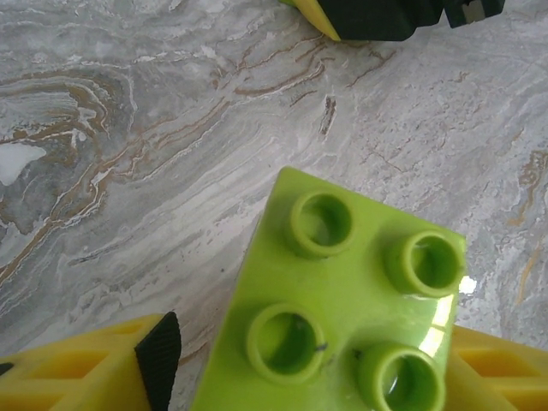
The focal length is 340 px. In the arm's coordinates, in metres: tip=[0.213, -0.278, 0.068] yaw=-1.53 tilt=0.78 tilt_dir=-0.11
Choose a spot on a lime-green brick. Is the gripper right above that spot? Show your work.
Lime-green brick: at (339, 318)
Where the gripper would land: (282, 332)
Error right in the picture ≈ 0.006 m
Error up in the picture ≈ 0.004 m
Picture right, in the arm's axes = (cos(yaw), sin(yaw)) = (cos(-1.53), sin(-1.53)) = (0.041, -0.999)
Picture up, in the arm's axes = (-sin(yaw), cos(yaw)) = (0.999, 0.041)
Move = error right × picture right + error up × picture up = 0.006 × (0.041, -0.999) + 0.004 × (0.999, 0.041) = (0.004, -0.006) m
Target = tip + move = (0.213, -0.278) + (0.004, -0.006) = (0.217, -0.284) m
Distance to move = √(0.004² + (-0.006)²) = 0.007 m
Lined up (within 0.02 m)? 0.007 < 0.02, so yes
